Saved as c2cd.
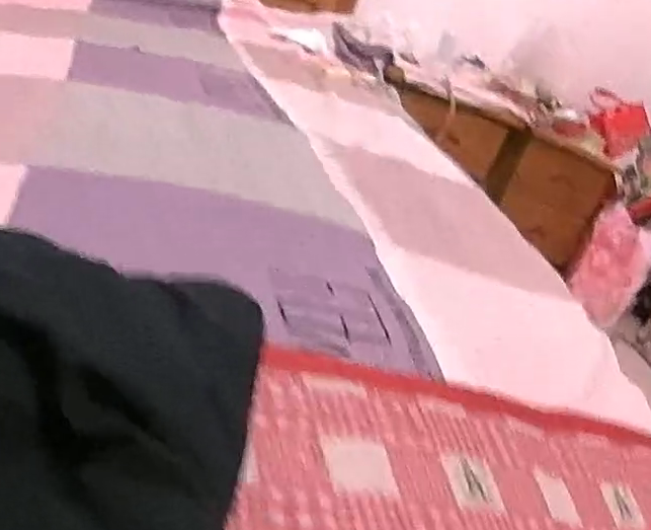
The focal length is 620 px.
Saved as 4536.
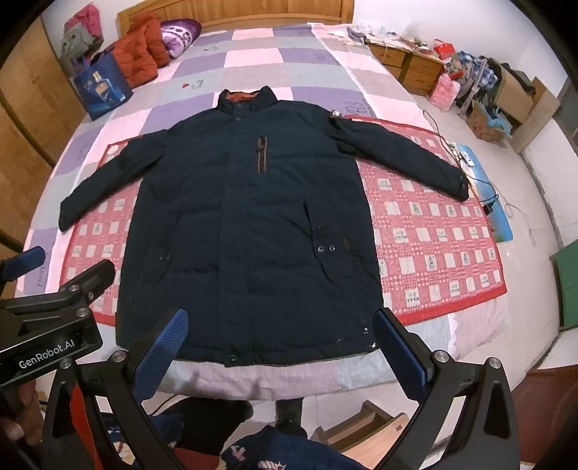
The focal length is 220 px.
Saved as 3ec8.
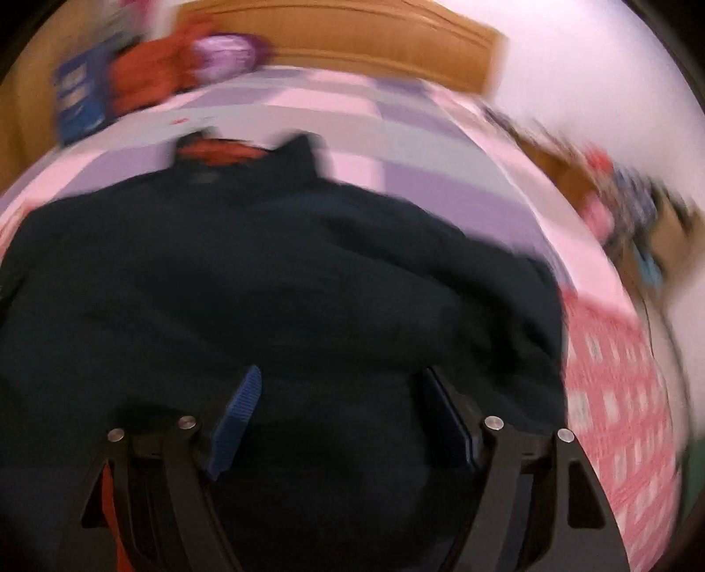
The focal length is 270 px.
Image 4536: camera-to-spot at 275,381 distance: 39.1cm
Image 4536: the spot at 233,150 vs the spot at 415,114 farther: The spot at 415,114
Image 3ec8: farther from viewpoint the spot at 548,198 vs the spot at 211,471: The spot at 548,198
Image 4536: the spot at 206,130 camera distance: 60.4cm
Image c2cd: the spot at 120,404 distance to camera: 20.5cm
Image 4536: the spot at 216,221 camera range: 46.2cm
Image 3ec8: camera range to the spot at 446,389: 9.0cm
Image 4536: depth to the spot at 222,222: 45.0cm
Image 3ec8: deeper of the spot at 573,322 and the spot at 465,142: The spot at 465,142
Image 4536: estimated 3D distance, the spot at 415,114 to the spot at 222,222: 100.3cm
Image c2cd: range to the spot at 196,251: 46.8cm
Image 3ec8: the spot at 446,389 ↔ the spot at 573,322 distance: 31.7cm
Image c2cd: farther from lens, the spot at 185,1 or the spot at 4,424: The spot at 185,1
